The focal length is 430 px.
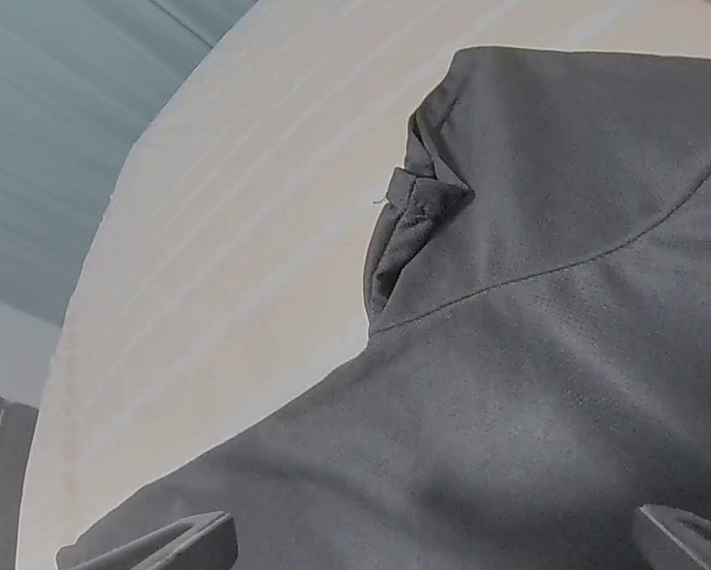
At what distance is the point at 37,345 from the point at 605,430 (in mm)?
2584

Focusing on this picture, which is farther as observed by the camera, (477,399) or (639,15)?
(639,15)

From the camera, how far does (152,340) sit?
0.381 meters

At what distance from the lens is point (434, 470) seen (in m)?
0.137

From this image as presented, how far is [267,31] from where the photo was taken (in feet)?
2.250

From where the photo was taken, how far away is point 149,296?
17.48 inches

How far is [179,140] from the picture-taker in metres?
0.732

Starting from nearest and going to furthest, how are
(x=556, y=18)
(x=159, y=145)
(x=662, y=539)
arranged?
(x=662, y=539), (x=556, y=18), (x=159, y=145)

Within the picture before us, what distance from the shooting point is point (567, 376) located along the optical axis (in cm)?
11.7

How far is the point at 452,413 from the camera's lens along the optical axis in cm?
14.1

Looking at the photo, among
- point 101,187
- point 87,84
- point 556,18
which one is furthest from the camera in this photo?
point 101,187

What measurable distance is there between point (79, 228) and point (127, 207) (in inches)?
49.88

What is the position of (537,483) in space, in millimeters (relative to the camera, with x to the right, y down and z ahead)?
(52, 58, 112)

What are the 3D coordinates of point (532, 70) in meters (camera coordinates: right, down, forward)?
(0.081, -0.103, 0.185)

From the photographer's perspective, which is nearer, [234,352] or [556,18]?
[556,18]

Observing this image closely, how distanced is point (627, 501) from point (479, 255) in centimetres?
9.8

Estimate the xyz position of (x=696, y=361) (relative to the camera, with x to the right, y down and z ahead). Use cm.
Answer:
(9.0, 2.0, 9.3)

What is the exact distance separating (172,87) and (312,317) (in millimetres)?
1563

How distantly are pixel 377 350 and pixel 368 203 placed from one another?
0.315ft

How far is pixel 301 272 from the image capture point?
0.828 ft

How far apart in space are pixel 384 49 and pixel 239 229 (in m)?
0.180

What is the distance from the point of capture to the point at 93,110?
1463 mm

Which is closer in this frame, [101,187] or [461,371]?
[461,371]
